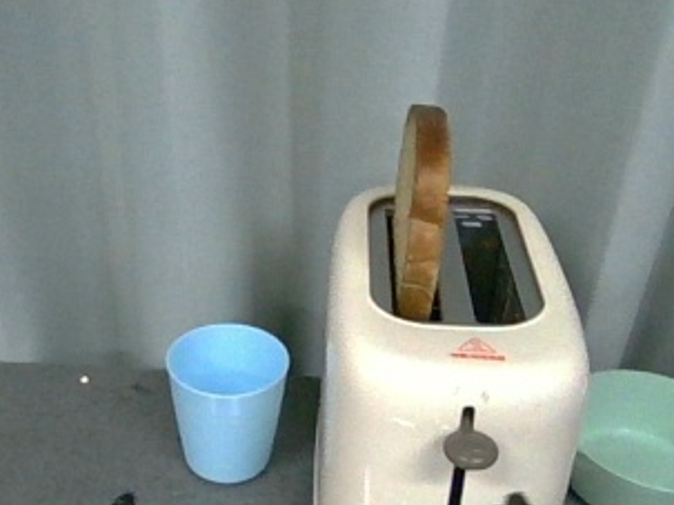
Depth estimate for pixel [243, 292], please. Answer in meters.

I'd estimate 0.666 m.

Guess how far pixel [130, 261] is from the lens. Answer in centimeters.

That's 65.4 cm.

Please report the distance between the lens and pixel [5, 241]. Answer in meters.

Roughly 0.632 m.

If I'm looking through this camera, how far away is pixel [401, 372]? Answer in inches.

16.8 in.

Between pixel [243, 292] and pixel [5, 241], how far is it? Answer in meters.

I'd say 0.180 m.

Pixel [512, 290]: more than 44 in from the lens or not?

No

